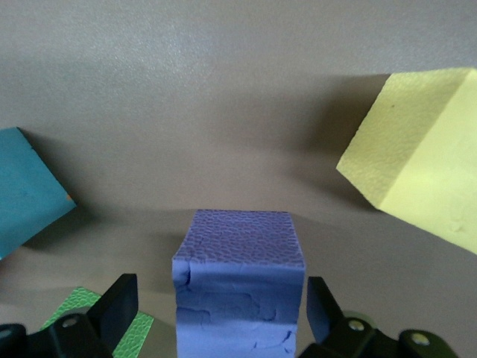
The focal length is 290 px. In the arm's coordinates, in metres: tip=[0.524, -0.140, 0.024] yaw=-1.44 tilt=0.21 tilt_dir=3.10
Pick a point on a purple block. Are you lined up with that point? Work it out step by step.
Purple block: pixel (238, 286)
Spot straight below the gripper: (222, 291)
Offset right in the picture ≈ 0.011 m
Offset up in the picture ≈ 0.025 m
Picture right, in the arm's axes = (cos(yaw), sin(yaw)) = (cos(-1.44), sin(-1.44)) = (0.130, -0.991)
Picture up, in the arm's axes = (-sin(yaw), cos(yaw)) = (0.991, 0.130)
Move = offset right × picture right + offset up × picture up = 0.011 × (0.130, -0.991) + 0.025 × (0.991, 0.130) = (0.026, -0.008) m
Goal = tip + move = (0.524, -0.140) + (0.026, -0.008) = (0.550, -0.148) m
Distance to move = √(0.026² + (-0.008)²) = 0.027 m
Lined up (within 0.02 m)? 0.027 ≥ 0.02, so no
